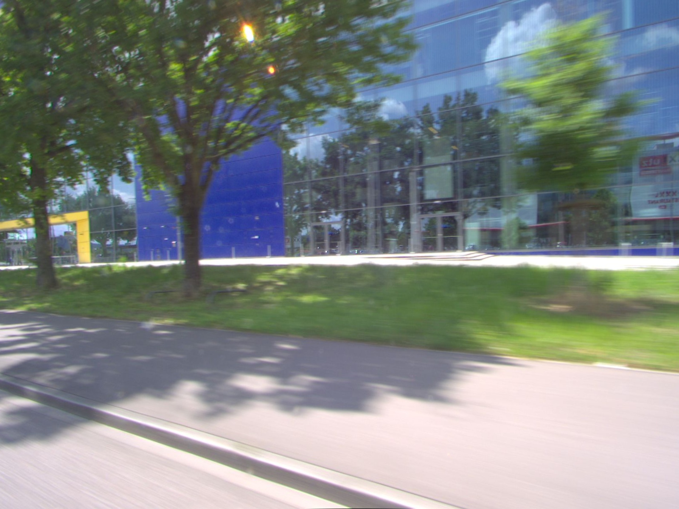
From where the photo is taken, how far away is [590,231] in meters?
20.9

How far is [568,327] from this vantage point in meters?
5.59

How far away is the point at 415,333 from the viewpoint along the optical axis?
623 centimetres

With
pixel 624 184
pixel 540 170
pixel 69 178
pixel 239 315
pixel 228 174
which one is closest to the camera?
pixel 540 170

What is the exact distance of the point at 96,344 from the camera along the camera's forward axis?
6.99 m

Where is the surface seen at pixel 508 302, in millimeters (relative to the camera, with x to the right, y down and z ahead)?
(3202, 874, 7755)

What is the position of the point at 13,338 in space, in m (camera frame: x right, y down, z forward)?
(-5.84, 1.46, 7.73)

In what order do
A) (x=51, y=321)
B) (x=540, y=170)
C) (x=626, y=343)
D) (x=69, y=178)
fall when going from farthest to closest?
(x=69, y=178)
(x=51, y=321)
(x=540, y=170)
(x=626, y=343)

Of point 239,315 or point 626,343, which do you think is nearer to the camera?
point 626,343

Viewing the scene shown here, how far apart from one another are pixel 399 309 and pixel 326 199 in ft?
125

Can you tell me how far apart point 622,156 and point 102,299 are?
13.3 m

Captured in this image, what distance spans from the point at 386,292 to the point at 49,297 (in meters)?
11.4

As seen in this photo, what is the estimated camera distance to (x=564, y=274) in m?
9.78

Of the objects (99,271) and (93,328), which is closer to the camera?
(93,328)

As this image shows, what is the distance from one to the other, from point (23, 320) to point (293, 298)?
19.7 ft

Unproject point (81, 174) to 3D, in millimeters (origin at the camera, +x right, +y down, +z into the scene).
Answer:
(-12767, -3822, 21316)

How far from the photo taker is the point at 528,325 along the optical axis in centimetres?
580

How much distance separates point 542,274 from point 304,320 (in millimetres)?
6499

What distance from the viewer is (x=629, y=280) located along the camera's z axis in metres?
9.01

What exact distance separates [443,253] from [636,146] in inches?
720

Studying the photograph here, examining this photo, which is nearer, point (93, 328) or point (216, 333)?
point (216, 333)

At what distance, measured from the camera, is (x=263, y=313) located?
8004 millimetres

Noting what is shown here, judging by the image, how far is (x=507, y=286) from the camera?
30.0ft
